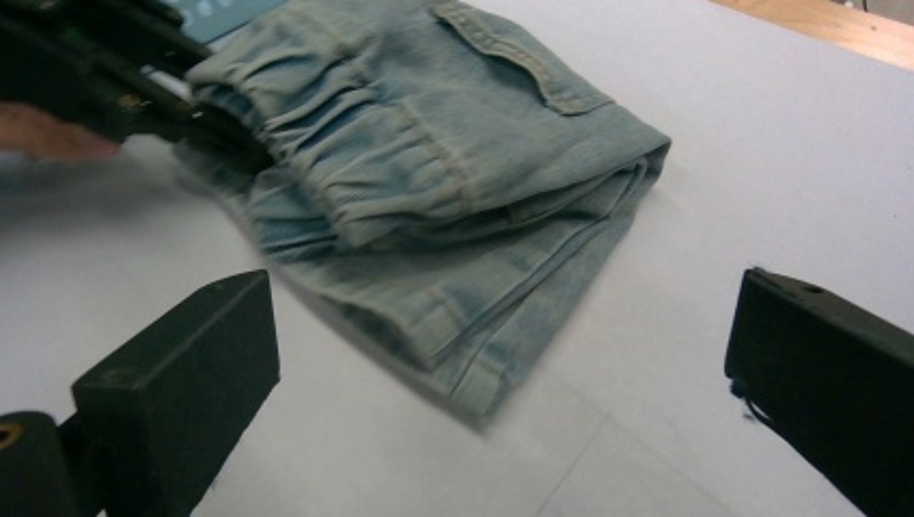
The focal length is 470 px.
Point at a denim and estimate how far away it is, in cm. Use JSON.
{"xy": [438, 210], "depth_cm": 17.2}
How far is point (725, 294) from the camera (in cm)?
20.1
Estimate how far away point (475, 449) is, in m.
0.169
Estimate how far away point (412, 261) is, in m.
0.192
